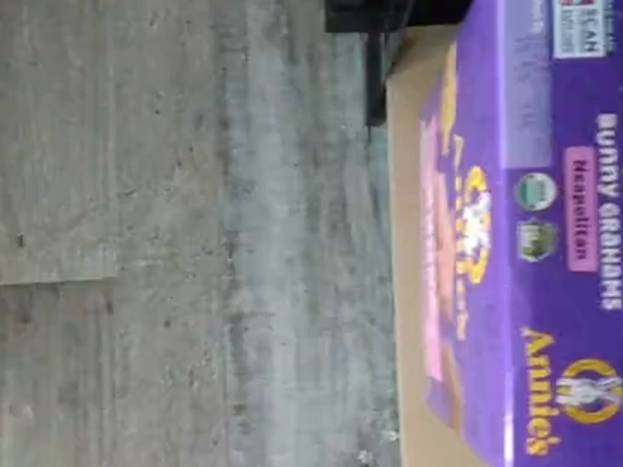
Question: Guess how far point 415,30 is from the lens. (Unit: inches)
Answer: 17.4 in

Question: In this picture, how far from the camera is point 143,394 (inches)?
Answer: 19.3 in

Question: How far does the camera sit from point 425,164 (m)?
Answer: 0.386 m

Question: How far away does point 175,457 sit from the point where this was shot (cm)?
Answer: 48.6 cm

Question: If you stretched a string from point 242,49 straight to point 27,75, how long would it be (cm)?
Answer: 12.2 cm

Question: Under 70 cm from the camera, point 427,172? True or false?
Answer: true

